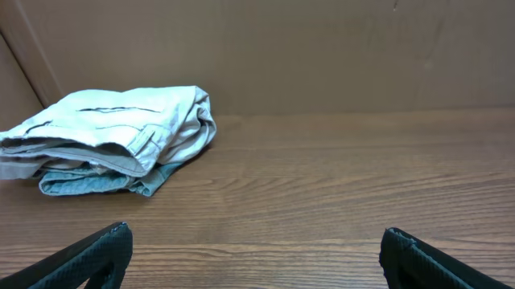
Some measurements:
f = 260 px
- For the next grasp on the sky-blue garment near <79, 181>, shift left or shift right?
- Left, I think.
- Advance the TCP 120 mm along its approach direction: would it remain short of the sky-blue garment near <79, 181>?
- yes
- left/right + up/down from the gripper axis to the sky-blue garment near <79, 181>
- It's 260 mm to the left and 140 mm down.
